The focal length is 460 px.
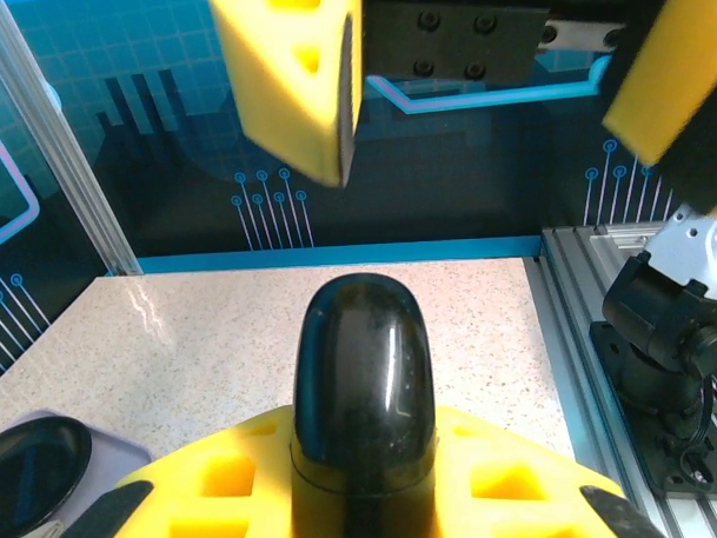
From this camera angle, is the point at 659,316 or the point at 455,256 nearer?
the point at 659,316

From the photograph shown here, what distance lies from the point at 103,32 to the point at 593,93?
654 millimetres

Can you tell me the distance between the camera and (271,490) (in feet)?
0.196

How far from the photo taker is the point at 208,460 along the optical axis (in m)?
0.067

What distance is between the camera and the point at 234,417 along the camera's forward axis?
0.496m

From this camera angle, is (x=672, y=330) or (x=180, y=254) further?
(x=180, y=254)

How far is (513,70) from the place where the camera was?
0.455 feet

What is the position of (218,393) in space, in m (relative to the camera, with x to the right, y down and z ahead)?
(-0.162, 0.144, 0.529)

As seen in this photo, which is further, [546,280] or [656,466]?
[546,280]

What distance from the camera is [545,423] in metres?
0.435

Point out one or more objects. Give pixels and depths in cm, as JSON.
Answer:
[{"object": "case", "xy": [363, 391], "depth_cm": 5.7}]

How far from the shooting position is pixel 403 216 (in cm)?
71.8

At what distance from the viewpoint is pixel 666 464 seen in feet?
1.239

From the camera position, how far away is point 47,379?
1.939 ft

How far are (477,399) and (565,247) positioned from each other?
0.990 ft

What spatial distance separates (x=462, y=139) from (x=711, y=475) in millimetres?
460

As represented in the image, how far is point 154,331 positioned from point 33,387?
15.8cm

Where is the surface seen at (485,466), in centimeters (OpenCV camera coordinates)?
(1.9, 2.9, 6.7)
